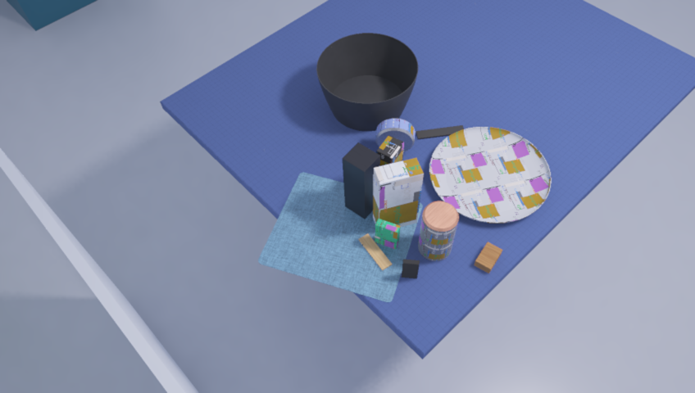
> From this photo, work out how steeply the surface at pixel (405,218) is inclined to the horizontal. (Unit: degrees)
90 deg
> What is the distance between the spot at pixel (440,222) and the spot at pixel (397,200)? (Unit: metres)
0.10 metres
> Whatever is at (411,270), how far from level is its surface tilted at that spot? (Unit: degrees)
90 deg
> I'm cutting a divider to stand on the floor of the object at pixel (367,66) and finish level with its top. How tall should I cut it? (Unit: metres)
0.11 metres
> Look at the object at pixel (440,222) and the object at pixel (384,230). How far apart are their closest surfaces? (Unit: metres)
0.04 metres
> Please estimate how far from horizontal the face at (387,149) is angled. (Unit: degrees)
0 deg
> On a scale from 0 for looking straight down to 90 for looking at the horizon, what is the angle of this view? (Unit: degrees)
35 deg
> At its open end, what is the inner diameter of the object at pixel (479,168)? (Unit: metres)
0.25 metres
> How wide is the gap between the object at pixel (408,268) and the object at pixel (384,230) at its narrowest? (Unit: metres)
0.05 metres
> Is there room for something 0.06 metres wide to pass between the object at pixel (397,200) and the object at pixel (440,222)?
No
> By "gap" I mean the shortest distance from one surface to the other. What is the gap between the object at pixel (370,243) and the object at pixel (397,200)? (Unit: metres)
0.02 metres
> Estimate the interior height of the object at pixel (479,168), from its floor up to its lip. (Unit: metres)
0.02 metres
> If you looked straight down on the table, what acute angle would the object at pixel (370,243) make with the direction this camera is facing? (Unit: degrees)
31 deg
